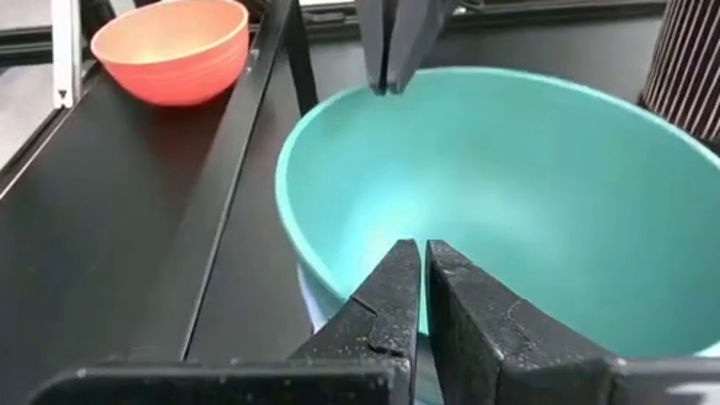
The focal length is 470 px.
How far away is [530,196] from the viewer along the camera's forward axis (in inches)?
7.72

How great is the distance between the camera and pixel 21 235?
374mm

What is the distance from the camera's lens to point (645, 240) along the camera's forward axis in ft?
0.533

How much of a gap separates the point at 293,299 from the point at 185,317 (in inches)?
8.54

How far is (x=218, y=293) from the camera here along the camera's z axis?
0.314 meters

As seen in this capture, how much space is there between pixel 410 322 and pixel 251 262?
27.5 centimetres

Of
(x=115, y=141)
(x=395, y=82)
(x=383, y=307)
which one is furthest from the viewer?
(x=115, y=141)

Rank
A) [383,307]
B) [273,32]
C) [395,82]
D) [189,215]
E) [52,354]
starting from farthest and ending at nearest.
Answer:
1. [52,354]
2. [273,32]
3. [395,82]
4. [189,215]
5. [383,307]

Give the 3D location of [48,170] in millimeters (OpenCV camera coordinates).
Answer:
(-278, -29, 432)

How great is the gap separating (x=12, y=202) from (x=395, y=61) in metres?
0.391

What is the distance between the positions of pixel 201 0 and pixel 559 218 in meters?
0.475

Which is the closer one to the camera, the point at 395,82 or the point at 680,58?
the point at 395,82

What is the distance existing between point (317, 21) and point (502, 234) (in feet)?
1.478

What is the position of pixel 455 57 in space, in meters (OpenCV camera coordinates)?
(0.104, -0.159, 0.507)

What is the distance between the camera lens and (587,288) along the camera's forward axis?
172 millimetres

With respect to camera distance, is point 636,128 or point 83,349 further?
point 83,349

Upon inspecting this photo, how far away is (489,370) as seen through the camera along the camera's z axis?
63 millimetres

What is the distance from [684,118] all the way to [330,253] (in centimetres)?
36.2

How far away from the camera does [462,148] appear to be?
0.659 feet

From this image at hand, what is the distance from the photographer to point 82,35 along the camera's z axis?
544 mm

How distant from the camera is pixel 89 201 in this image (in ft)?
1.295

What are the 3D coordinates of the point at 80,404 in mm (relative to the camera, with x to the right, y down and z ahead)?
(-20, 15, 35)

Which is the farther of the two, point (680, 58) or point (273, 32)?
point (680, 58)
